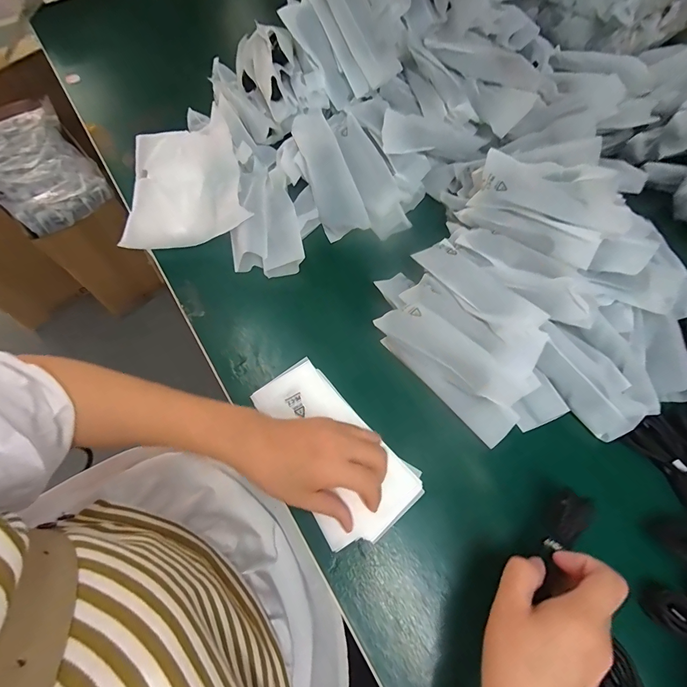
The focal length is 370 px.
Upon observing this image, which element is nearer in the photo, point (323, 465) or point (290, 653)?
point (323, 465)

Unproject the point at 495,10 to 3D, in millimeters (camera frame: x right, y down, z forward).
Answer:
(217, -473, 526)

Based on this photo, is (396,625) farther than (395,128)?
No

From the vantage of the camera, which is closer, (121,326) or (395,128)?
(395,128)

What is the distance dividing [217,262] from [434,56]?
1.234ft

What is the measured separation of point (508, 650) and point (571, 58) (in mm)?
750

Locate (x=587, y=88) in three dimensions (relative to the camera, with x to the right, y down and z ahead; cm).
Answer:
(32.3, -33.7, 48.9)

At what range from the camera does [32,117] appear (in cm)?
101.1

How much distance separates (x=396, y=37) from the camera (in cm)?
49.4

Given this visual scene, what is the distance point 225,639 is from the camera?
9.75 inches

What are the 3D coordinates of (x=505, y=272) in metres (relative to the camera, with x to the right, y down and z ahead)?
(0.181, -0.079, 0.414)

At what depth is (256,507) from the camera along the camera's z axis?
42.6 cm

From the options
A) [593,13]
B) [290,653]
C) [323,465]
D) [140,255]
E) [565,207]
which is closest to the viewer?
[323,465]

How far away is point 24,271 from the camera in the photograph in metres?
1.102

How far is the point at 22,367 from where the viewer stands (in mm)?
287

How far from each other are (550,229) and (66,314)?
1466 millimetres

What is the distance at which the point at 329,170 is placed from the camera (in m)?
0.480

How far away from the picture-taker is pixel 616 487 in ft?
1.213

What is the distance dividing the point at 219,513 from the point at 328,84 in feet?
1.852

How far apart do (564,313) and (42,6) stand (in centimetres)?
104.7

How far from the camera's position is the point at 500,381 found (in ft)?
1.169

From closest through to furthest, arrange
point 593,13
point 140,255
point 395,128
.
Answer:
point 395,128 < point 593,13 < point 140,255

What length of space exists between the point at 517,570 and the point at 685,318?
0.345 m
